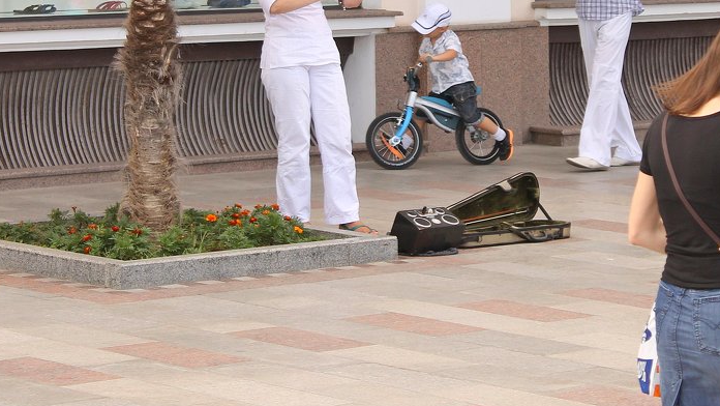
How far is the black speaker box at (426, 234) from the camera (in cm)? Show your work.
Edges: (389, 234), (464, 227)
Physical span ≈ 39.8 cm
Apparent span = √((464 − 389)² + (234 − 227)²) = 75 px
Focal length ≈ 1780 px
Distance = focal length × physical span ÷ apparent span = 1780 × 39.8 ÷ 75 = 944.6 cm
